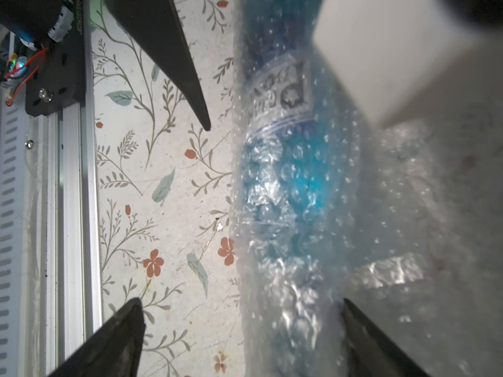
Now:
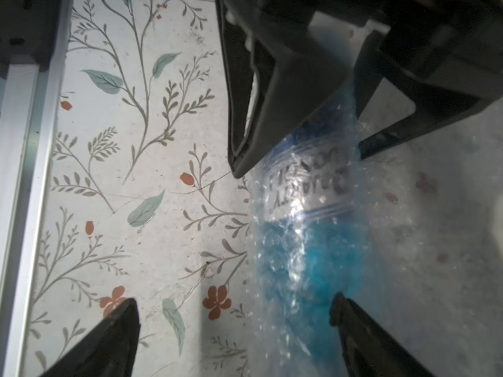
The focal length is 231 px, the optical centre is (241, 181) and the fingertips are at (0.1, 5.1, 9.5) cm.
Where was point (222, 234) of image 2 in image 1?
[225, 192]
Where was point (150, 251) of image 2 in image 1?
[171, 218]
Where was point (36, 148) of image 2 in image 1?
[87, 161]
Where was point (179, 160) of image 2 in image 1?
[182, 140]
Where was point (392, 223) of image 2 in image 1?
[398, 141]
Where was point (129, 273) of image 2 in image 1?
[159, 239]
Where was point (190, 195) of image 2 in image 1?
[194, 167]
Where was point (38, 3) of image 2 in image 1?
[70, 58]
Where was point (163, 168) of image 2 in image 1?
[171, 151]
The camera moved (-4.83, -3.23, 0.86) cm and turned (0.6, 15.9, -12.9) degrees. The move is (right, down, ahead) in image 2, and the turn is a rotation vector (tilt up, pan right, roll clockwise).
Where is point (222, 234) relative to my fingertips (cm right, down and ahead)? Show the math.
Match in image 1: (225, 192)
Lens distortion: small
Corrected for the turn = (225, 192) rotated by (-0.6, -15.9, 12.9) degrees = (156, 184)
Disparity in x = 156 - 222 = -66 px
Pixels from centre = 156 - 241 = -85 px
Depth = (focal length · move right - pixels from centre · move ahead) / disparity = (231 · (-4.83) - (-85) · 0.86) / (-66) = (-1115.73 - (-73.1)) / (-66) = -1042.63 / (-66) = 15.8 cm
Right of the camera ≈ -1.3 cm
Down from the camera ≈ 3.4 cm
Offset = (right, down, depth) - fingertips = (-1.3, 3.4, 15.8) - (0.1, 5.1, 9.5) = (-1.4, -1.7, 6.3) cm
Between the fingers? no
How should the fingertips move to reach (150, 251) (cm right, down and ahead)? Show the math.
Match in image 1: (171, 218)
Lens distortion: small
Corrected for the turn = (171, 218) rotated by (-0.6, -15.9, 12.9) degrees = (84, 199)
Disparity in x = 84 - 150 = -66 px
Pixels from centre = 84 - 241 = -157 px
Depth = (focal length · move right - pixels from centre · move ahead) / disparity = (231 · (-4.83) - (-157) · 0.86) / (-66) = (-1115.73 - (-135.02)) / (-66) = -980.71 / (-66) = 14.9 cm
Right of the camera ≈ -5.9 cm
Down from the camera ≈ 4.2 cm
Offset = (right, down, depth) - fingertips = (-5.9, 4.2, 14.9) - (0.1, 5.1, 9.5) = (-6.0, -0.9, 5.4) cm
Between the fingers? no
